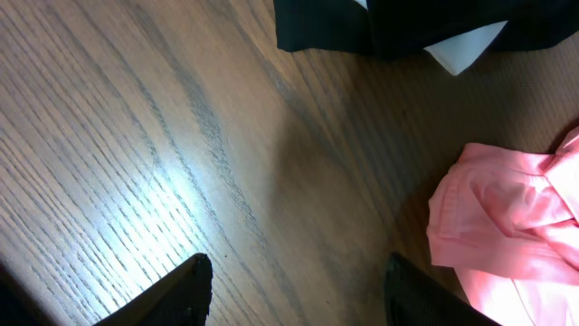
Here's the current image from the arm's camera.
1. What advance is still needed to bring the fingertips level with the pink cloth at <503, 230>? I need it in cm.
About 7.7 cm
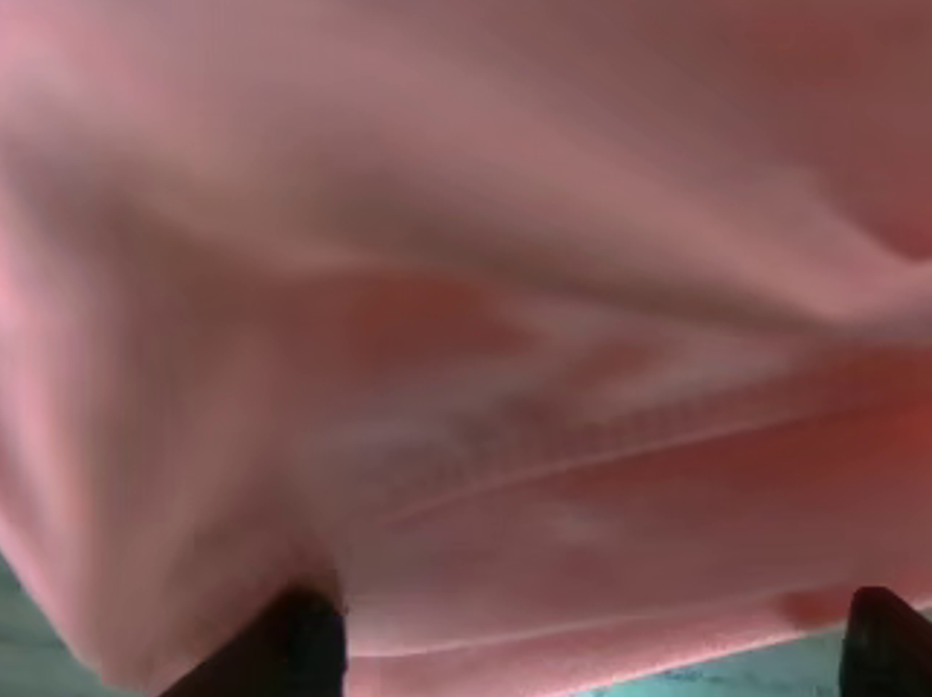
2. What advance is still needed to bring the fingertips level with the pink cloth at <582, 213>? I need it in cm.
About 1.6 cm
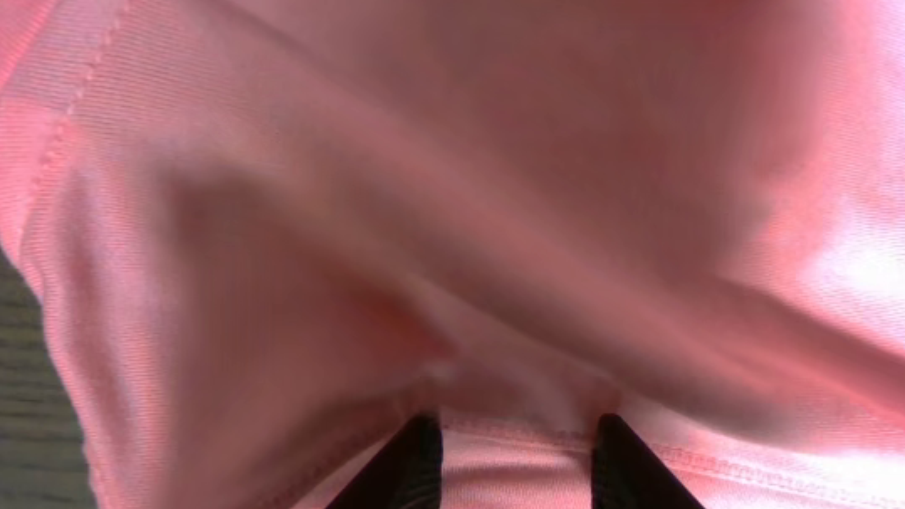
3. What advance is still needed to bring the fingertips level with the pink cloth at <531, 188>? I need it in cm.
About 1.6 cm
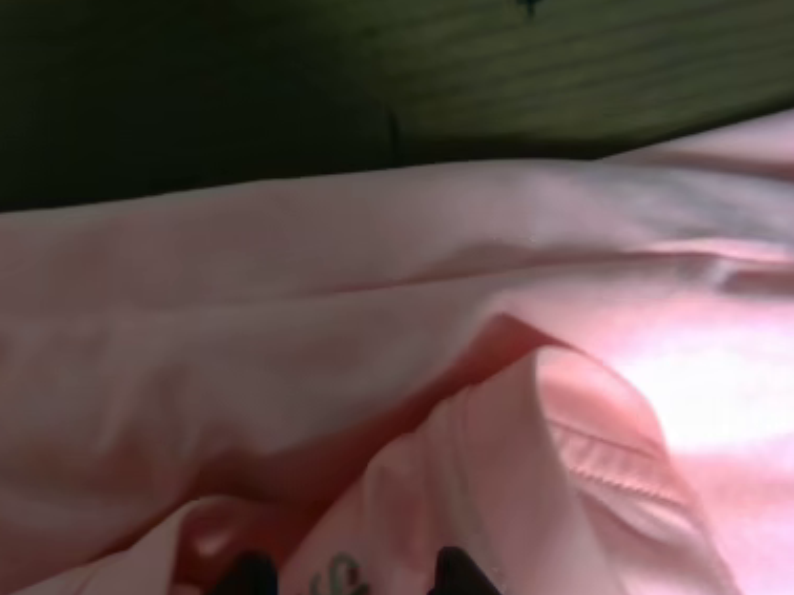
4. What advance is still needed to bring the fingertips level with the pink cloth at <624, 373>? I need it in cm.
About 3.9 cm
